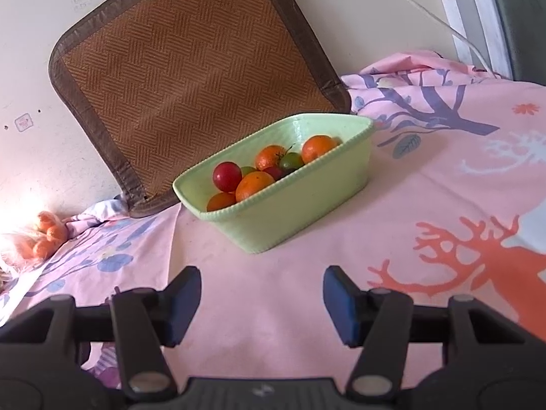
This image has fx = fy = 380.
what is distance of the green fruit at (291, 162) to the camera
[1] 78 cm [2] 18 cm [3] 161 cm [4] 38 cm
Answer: [4] 38 cm
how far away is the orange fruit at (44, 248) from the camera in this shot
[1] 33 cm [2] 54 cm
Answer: [2] 54 cm
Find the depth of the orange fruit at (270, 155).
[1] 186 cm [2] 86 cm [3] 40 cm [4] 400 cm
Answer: [3] 40 cm
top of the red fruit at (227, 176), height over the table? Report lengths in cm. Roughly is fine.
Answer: 5 cm
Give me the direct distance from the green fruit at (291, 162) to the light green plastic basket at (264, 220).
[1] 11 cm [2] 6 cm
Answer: [1] 11 cm
